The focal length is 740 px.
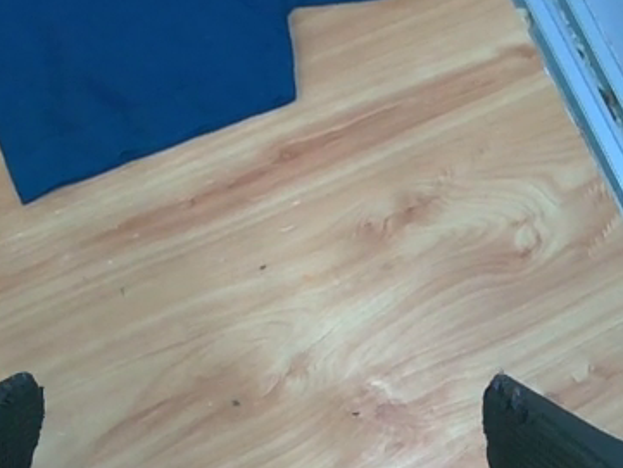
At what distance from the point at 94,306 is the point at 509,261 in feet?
0.71

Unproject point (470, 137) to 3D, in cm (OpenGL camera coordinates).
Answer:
(8.4, 5.0, -40.2)

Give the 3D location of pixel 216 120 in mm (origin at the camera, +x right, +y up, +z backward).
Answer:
(-50, 59, -393)

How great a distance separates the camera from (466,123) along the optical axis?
0.40 meters

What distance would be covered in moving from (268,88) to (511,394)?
0.941 ft

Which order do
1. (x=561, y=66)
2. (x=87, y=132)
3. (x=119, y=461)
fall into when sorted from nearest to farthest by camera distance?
(x=119, y=461) < (x=87, y=132) < (x=561, y=66)

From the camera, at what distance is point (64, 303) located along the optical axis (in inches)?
14.84

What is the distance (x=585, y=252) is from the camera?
0.39 meters

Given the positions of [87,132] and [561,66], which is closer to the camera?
[87,132]

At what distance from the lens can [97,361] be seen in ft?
1.22

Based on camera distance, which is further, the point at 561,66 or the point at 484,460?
the point at 561,66

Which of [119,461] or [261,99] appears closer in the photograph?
[119,461]

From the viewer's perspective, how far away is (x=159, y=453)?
0.37 metres

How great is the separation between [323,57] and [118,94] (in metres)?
0.11

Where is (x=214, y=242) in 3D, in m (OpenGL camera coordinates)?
(-0.051, -0.005, -0.386)

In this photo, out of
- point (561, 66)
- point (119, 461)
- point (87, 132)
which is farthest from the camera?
point (561, 66)

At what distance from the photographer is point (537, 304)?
38.8 cm

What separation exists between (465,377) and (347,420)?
6.4cm

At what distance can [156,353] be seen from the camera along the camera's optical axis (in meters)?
0.38

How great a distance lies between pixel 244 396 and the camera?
37.3 cm

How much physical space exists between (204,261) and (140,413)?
84 mm

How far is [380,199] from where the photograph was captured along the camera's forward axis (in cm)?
39.4

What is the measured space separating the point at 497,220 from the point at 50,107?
0.24 m
